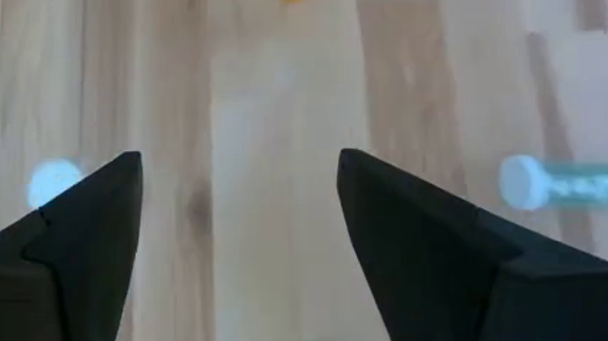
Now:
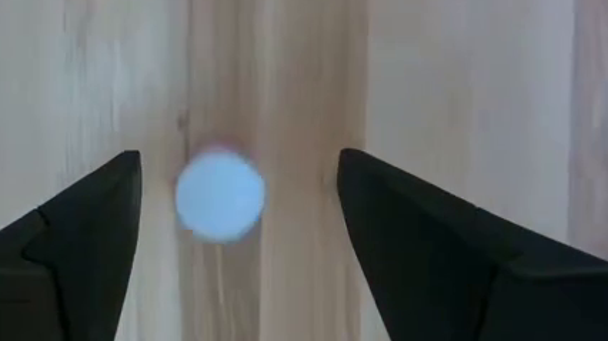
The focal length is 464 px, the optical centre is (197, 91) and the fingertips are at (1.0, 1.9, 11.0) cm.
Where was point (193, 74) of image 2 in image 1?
[83, 132]
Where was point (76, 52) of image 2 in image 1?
[0, 119]
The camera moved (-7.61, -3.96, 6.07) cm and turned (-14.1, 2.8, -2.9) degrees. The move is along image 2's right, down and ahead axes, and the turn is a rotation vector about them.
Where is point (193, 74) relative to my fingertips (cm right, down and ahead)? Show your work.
In image 1: (83, 132)
Lens distortion: small
Corrected for the turn = (83, 132) rotated by (14.1, -2.8, 2.9) degrees = (58, 10)
Parallax in x = 58 − 193 = -135 px
Pixels from centre = 58 − 197 = -139 px
Depth = (focal length × move right − pixels from centre × move ahead) / parallax = (464 × (-7.61) − (-139) × 6.07) / (-135) = (-3531.04 − (-843.73)) / (-135) = -2687.31 / (-135) = 19.9 cm
Right of the camera = (x − centre x) × depth / focal length = (193 − 197) × 19.9 / 464 = -0.2 cm
Down from the camera = (y − centre y) × depth / focal length = (74 − 91) × 19.9 / 464 = -0.7 cm
From the fingertips = (right, down, depth) − fingertips = (-0.2, -0.7, 19.9) − (1.0, 1.9, 11.0) = (-1.2, -2.6, 8.9) cm
Between the fingers? no
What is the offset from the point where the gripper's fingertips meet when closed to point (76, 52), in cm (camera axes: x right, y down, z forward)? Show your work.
In image 1: (0, 119)
Lens distortion: small
Corrected for the turn = (0, 119) rotated by (14.1, -2.8, 2.9) degrees = (-30, -8)
Parallax in x = -30 − 76 = -106 px
Pixels from centre = -30 − 197 = -227 px
Depth = (focal length × move right − pixels from centre × move ahead) / parallax = (464 × (-7.61) − (-227) × 6.07) / (-106) = (-3531.04 − (-1377.89)) / (-106) = -2153.15 / (-106) = 20.3 cm
Right of the camera = (x − centre x) × depth / focal length = (76 − 197) × 20.3 / 464 = -5.3 cm
Down from the camera = (y − centre y) × depth / focal length = (52 − 91) × 20.3 / 464 = -1.7 cm
From the fingertips = (right, down, depth) − fingertips = (-5.3, -1.7, 20.3) − (1.0, 1.9, 11.0) = (-6.3, -3.6, 9.3) cm
Between the fingers? no
